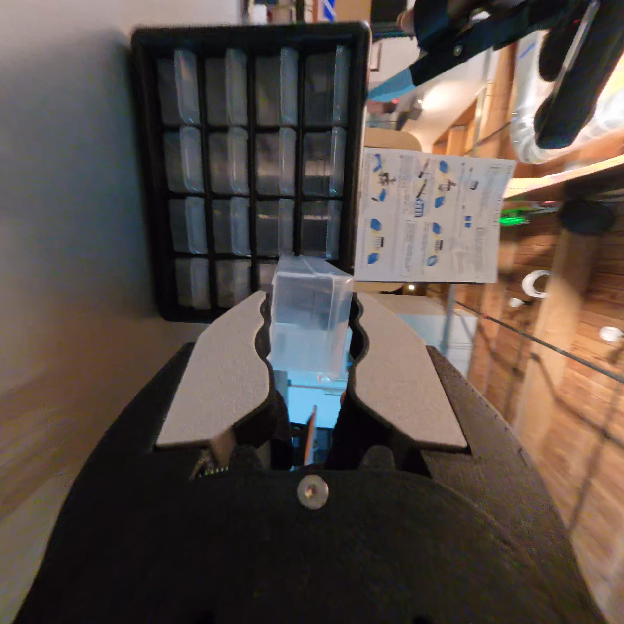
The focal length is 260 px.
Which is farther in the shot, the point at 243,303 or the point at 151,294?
the point at 151,294

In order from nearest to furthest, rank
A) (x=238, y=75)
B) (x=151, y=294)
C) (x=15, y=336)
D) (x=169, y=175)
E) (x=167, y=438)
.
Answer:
(x=167, y=438)
(x=15, y=336)
(x=238, y=75)
(x=169, y=175)
(x=151, y=294)

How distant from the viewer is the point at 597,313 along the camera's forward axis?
2589mm

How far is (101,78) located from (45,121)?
7.3 centimetres

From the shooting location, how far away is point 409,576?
40mm

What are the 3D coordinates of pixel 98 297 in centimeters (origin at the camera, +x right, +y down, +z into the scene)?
(-18.0, -1.2, 22.1)

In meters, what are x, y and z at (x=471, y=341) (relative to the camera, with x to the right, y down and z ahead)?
(2.927, 0.533, 4.796)

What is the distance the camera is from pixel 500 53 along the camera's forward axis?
147.87 inches

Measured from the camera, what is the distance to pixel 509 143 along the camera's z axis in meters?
3.609

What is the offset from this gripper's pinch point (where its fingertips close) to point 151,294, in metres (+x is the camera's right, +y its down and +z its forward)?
(-0.174, -0.010, 0.140)

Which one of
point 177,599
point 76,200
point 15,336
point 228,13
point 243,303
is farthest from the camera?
point 228,13

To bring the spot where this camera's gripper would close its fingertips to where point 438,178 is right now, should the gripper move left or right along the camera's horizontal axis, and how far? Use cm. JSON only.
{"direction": "right", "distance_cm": 28.5}

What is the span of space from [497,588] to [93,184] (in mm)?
301

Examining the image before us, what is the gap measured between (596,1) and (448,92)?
5630mm

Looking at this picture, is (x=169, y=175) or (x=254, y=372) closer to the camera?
(x=254, y=372)

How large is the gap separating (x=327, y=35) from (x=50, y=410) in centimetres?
35.9

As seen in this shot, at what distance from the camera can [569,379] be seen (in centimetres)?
285.9

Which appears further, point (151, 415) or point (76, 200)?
point (76, 200)

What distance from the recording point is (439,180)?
0.592m

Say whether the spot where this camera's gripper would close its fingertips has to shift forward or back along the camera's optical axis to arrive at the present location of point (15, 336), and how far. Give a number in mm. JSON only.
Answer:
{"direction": "forward", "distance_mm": 20}

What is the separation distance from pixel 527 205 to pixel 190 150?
12.159 ft

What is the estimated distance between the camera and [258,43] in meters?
0.221

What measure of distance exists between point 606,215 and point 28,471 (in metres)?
3.405

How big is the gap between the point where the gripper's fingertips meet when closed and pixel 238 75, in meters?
0.228

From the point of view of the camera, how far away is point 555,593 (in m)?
0.040

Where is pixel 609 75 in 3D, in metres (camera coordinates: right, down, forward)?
(0.195, -0.155, 0.171)

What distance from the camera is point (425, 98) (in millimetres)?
4419
